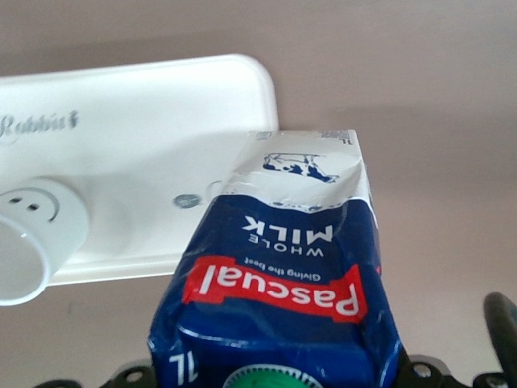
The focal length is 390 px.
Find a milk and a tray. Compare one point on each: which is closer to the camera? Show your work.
Milk: pixel (279, 286), depth ≈ 11.7 cm
Tray: pixel (141, 137), depth ≈ 37.1 cm
Compare the depths: 11.7 < 37.1
Answer: milk
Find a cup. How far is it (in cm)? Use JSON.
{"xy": [27, 238], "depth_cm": 31.6}
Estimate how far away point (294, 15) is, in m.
0.337
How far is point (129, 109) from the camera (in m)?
0.361
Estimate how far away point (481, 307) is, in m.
0.471
